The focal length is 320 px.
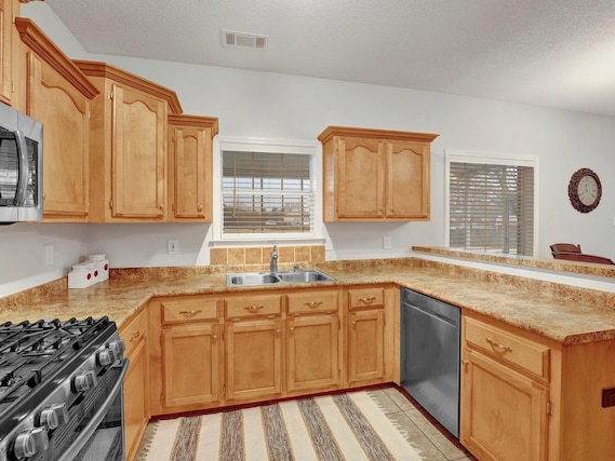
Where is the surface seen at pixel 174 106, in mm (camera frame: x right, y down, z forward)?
(-1011, -945, 2441)

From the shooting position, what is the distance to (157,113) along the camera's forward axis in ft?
7.46

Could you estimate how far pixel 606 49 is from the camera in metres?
2.70

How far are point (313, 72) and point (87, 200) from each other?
2204mm

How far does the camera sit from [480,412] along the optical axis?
68.4 inches

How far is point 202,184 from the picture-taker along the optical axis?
8.36 ft

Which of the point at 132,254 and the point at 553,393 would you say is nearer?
the point at 553,393

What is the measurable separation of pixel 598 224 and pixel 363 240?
338 cm

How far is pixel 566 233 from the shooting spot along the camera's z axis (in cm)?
407

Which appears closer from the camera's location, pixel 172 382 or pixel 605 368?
pixel 605 368

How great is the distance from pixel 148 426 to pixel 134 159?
1791 mm

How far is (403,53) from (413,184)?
112 cm

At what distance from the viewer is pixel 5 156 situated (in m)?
1.09

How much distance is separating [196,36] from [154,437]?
2.81 meters

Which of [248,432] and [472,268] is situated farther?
[472,268]

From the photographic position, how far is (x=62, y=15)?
7.20 ft

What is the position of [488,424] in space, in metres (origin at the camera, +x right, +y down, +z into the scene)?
(0.94, 1.01, 1.69)

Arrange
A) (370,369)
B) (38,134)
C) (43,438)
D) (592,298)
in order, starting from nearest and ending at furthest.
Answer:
(43,438), (38,134), (592,298), (370,369)

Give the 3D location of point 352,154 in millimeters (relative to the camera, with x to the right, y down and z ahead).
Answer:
(402, -671, 2861)

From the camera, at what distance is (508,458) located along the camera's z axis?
5.13 feet

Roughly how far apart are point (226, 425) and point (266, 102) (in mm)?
2660

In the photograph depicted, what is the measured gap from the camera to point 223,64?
2.86 m

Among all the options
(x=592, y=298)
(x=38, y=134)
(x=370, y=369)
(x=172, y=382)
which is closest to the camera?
(x=38, y=134)
